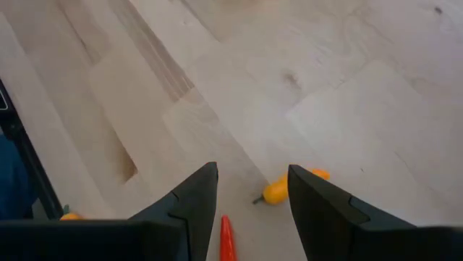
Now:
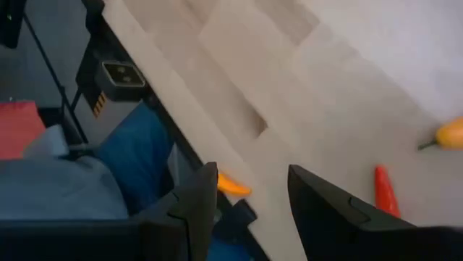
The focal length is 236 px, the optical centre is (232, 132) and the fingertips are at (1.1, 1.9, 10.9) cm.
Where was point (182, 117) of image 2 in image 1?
[48, 153]
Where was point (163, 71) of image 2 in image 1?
[37, 100]
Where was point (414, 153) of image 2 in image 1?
[250, 207]
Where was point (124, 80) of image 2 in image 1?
out of view
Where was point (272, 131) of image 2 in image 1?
[139, 178]
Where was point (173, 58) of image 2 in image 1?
[54, 89]
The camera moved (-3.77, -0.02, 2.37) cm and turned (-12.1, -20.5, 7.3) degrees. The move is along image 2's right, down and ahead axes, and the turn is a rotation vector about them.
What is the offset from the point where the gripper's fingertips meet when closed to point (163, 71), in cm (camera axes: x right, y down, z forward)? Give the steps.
Match in image 1: (37, 100)
Lens distortion: small
Without the rotation = (37, 100) rotated by (12.1, 20.5, -7.3) degrees = (141, 75)
Parallax in x = 141 - 163 = -22 px
Pixels from centre = 141 - 232 = -91 px
Depth = (focal length * move right - pixels from centre * move ahead) / parallax = (236 * (-3.77) - (-91) * 2.37) / (-22) = (-889.72 - (-215.67)) / (-22) = -674.05 / (-22) = 30.6 cm
Right of the camera ≈ -9.1 cm
Down from the camera ≈ -8.0 cm
From the fingertips = (right, down, depth) - fingertips = (-9.1, -8.0, 30.6) - (1.1, 1.9, 10.9) = (-10.2, -9.9, 19.7) cm
Between the fingers? no
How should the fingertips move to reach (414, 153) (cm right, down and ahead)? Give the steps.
Match in image 1: (250, 207)
Lens distortion: small
Without the rotation = (250, 207) rotated by (12.1, 20.5, -7.3) degrees = (346, 151)
Parallax in x = 346 - 414 = -68 px
Pixels from centre = 346 - 232 = 114 px
Depth = (focal length * move right - pixels from centre * move ahead) / parallax = (236 * (-3.77) - 114 * 2.37) / (-68) = (-889.72 - 270.18) / (-68) = -1159.9 / (-68) = 17.1 cm
Right of the camera = (x - centre x) * depth / focal length = (414 - 232) * 17.1 / 236 = 13.2 cm
Down from the camera = (y - centre y) * depth / focal length = (153 - 132) * 17.1 / 236 = 1.5 cm
From the fingertips = (right, down, depth) - fingertips = (13.2, 1.5, 17.1) - (1.1, 1.9, 10.9) = (12.1, -0.4, 6.2) cm
Between the fingers? no
